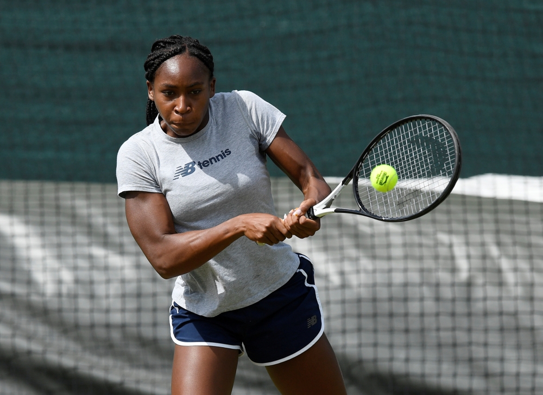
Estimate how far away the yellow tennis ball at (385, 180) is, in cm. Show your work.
Edges: (383, 164), (383, 192)
Actual size ≈ 7.5 cm
Apparent size = 192 - 164 = 28 px
Focal length ≈ 6310 px
Depth = focal length × actual size / apparent size = 6310 × 7.5 / 28 = 1690.2 cm
